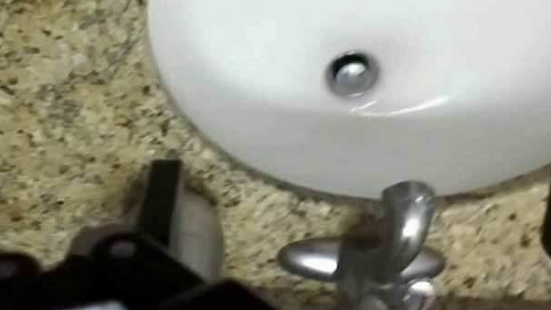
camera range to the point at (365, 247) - 23.7 in
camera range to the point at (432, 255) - 25.1 in
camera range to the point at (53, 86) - 20.1 in
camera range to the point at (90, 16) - 18.8 in
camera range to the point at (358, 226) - 24.6 in
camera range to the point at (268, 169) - 22.9 in
